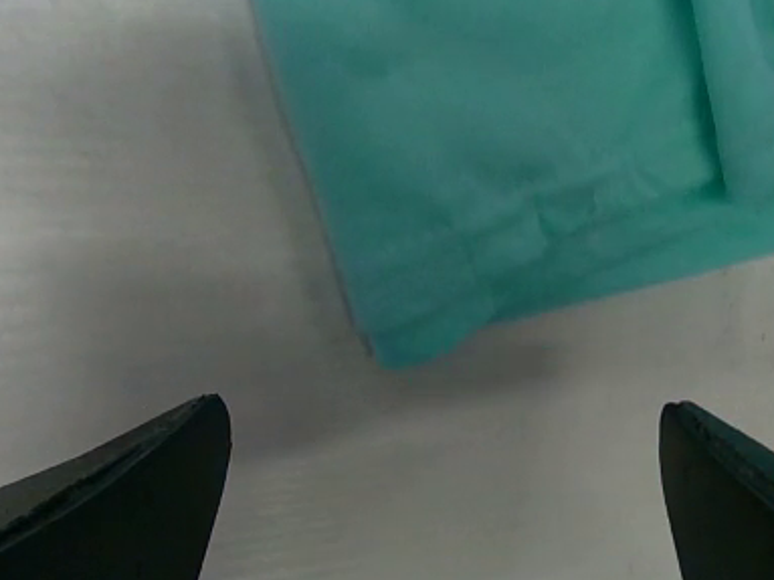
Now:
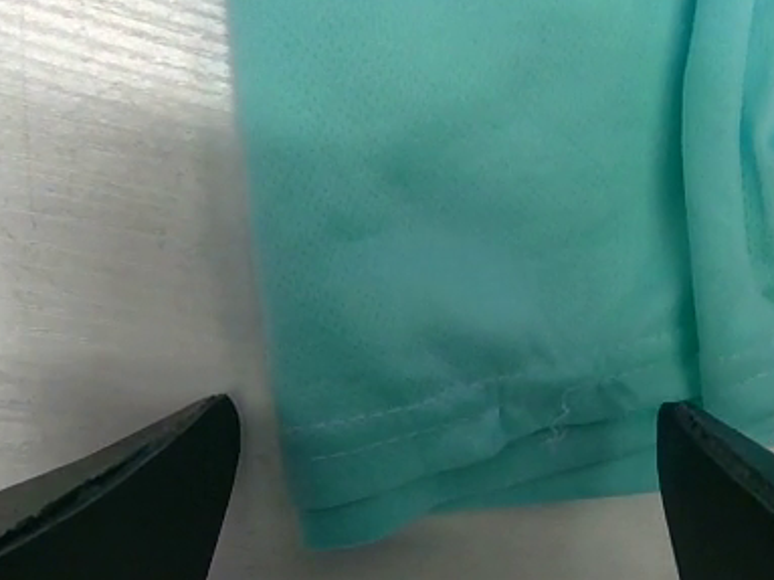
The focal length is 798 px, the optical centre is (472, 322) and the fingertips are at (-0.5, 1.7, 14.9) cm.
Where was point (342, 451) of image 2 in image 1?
[399, 275]
